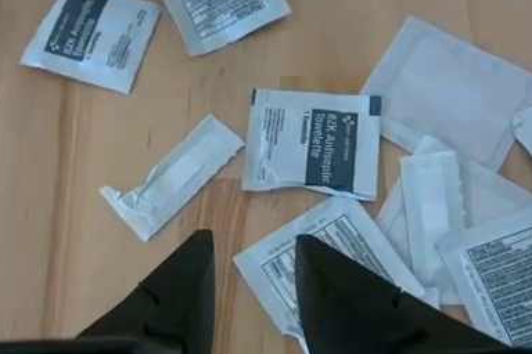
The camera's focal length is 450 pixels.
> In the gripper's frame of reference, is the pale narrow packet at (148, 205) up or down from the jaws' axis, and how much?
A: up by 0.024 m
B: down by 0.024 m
B
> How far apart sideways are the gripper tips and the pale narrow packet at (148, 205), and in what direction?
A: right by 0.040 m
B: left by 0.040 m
B
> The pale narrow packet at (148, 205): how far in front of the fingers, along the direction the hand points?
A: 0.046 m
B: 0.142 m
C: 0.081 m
C
